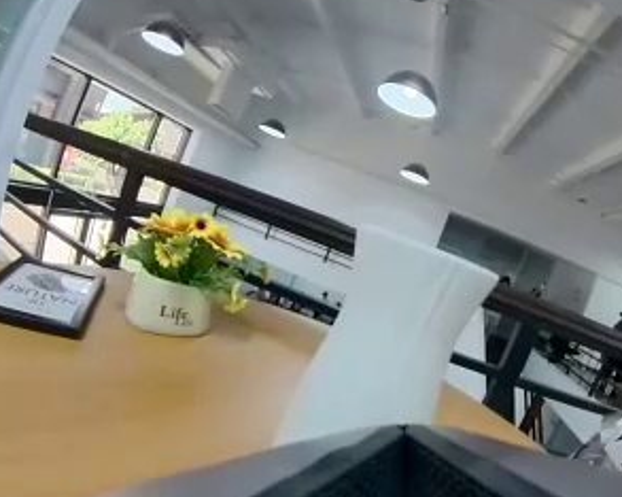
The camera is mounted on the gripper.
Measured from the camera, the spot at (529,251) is 5042 mm away.
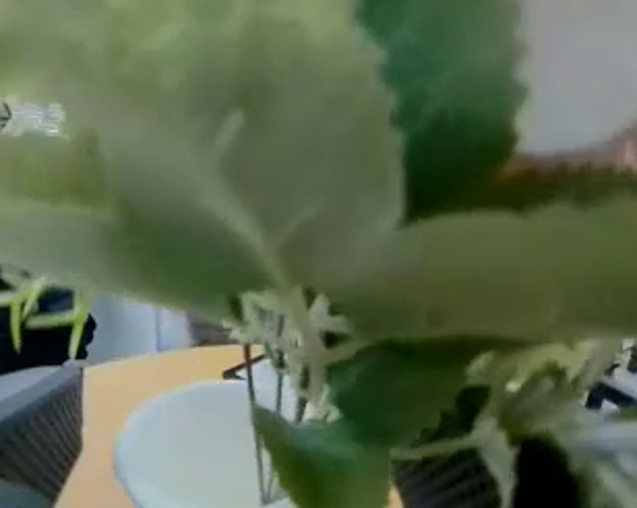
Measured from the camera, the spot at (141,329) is 1535 mm away.
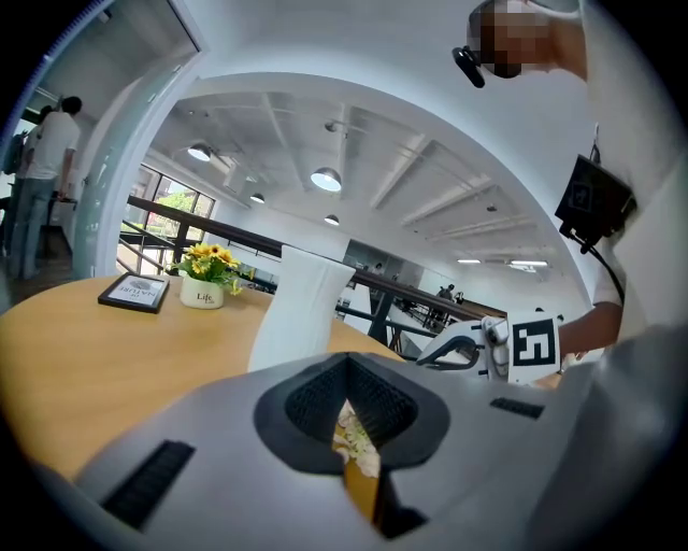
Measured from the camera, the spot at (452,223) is 4235 mm away.
